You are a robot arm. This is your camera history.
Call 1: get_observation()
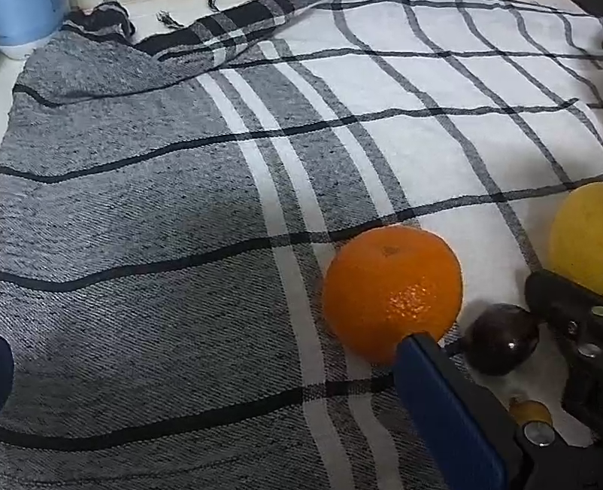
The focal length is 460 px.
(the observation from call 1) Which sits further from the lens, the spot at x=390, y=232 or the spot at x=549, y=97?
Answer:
the spot at x=549, y=97
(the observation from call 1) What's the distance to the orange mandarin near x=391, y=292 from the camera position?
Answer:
13.7 cm
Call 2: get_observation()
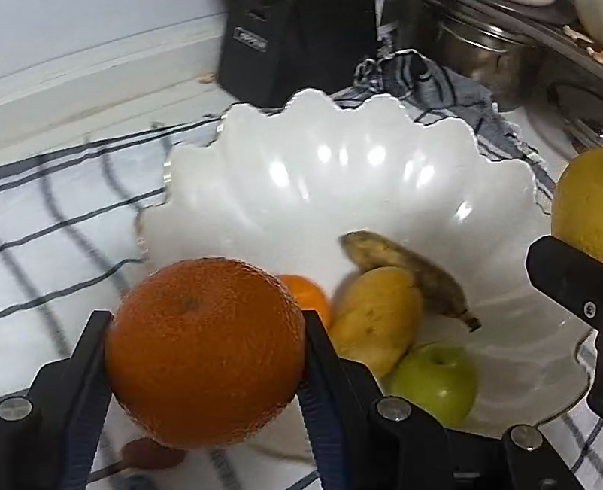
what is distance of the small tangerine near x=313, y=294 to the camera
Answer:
25.5 cm
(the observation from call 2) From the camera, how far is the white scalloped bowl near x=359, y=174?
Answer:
35.5 cm
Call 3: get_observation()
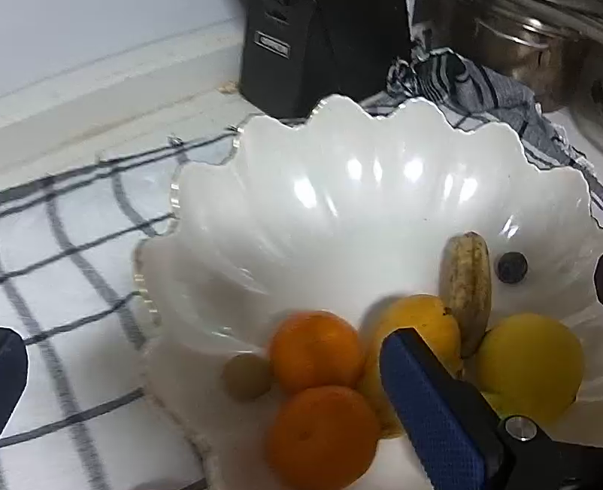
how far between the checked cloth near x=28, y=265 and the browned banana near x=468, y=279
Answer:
28.3 cm
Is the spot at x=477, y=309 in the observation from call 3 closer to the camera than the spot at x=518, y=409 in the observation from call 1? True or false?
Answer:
false
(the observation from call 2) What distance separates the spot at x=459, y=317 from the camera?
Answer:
28.4 cm
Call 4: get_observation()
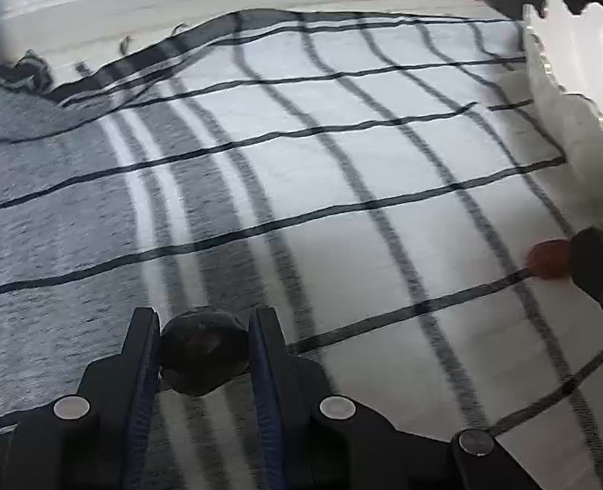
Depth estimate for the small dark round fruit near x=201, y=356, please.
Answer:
11.8 cm
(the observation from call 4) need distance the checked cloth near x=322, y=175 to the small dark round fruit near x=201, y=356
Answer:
14.8 cm
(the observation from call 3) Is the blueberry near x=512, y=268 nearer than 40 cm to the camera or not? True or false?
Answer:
true
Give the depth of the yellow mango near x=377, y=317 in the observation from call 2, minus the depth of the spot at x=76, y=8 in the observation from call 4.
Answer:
-4.9 cm
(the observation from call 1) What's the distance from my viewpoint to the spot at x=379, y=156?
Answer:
22.1 cm
